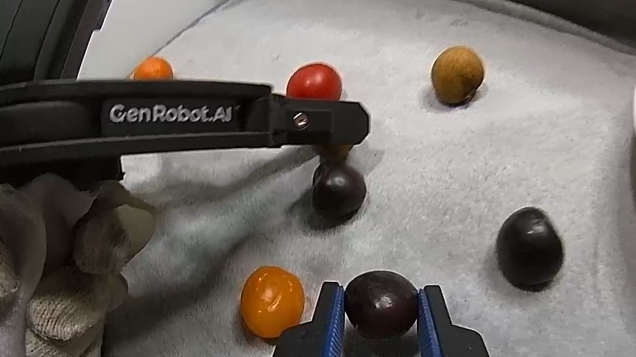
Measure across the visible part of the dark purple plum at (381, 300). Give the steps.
Real span ~ 2.3 cm
Opposite edges: (381, 270), (381, 340)
Span in the image = 340 - 270 = 70 px
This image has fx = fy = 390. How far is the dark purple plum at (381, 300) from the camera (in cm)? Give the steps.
Distance = focal length * real span / span in the image = 390 * 2.3 / 70 = 12.8 cm
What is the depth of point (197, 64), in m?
0.305
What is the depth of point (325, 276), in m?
0.155
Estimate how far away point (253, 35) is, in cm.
31.1
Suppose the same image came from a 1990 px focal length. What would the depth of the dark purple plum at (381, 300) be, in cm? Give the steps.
Distance = focal length * real span / span in the image = 1990 * 2.3 / 70 = 65.4 cm
